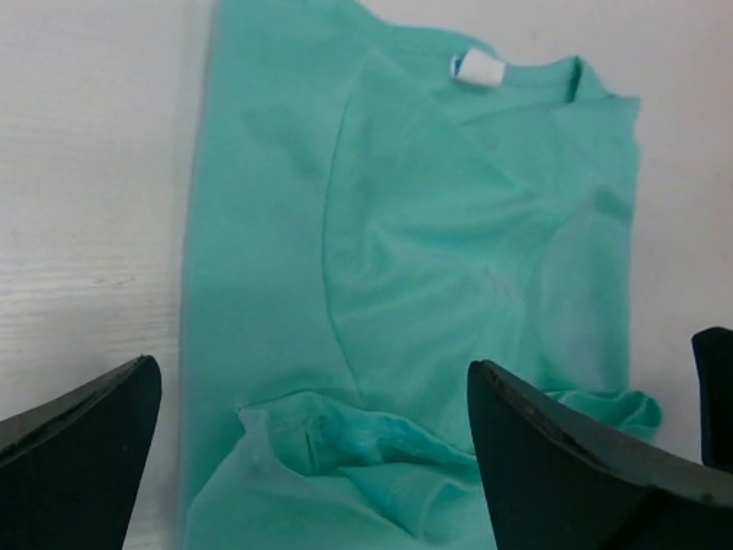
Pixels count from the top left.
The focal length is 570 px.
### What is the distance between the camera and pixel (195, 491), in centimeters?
It's 22.5 centimeters away.

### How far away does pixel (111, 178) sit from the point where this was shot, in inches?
It's roughly 8.9 inches from the lens.

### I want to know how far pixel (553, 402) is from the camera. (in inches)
4.4 inches from the camera.

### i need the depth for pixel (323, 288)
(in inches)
Close to 10.4 inches.

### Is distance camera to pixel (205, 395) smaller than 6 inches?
Nope

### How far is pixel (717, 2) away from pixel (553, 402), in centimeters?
My estimate is 45.8 centimeters.

